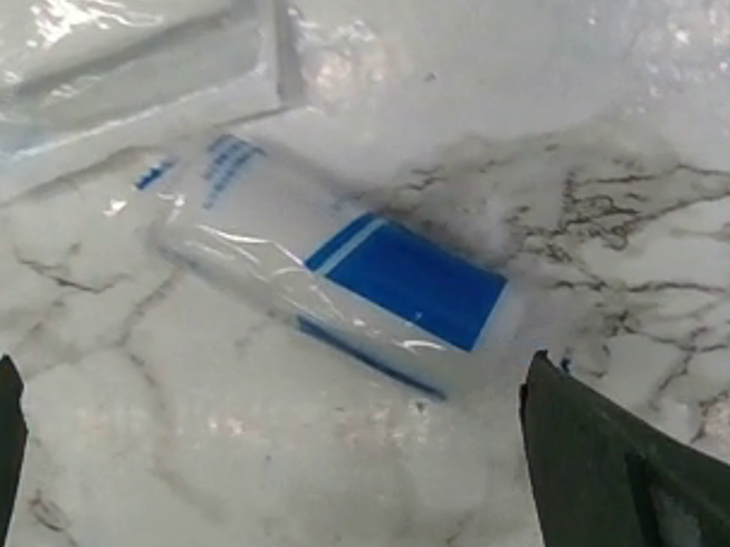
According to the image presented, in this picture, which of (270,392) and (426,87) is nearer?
(426,87)

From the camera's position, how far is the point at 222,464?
0.251 meters

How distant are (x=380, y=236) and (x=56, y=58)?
0.301 ft

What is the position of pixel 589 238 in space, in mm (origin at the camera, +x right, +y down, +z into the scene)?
(51, -8, 221)

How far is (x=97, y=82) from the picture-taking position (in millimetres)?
228

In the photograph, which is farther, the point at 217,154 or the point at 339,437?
the point at 339,437

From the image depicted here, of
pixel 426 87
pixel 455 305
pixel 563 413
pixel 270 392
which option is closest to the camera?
pixel 563 413

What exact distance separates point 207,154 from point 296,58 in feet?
0.112

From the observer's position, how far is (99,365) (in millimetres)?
254

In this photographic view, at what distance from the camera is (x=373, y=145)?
0.750 ft

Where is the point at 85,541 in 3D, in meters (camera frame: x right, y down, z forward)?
(-0.080, 0.076, 0.264)

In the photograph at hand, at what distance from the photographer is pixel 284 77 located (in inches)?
9.09

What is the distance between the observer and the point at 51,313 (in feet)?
0.838

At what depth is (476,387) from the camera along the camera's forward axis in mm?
232

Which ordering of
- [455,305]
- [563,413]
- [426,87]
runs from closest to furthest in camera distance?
[563,413] < [455,305] < [426,87]

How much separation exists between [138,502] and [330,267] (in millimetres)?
102

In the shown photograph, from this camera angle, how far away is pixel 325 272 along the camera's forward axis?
0.666ft

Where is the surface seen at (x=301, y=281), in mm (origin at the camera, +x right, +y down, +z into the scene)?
(-14, 2, 205)

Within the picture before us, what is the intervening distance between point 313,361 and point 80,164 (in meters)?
0.080

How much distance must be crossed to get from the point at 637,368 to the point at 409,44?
0.304ft

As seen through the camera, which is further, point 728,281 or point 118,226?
point 118,226

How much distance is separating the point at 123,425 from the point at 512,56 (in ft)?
0.462

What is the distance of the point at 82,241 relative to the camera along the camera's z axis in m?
0.250
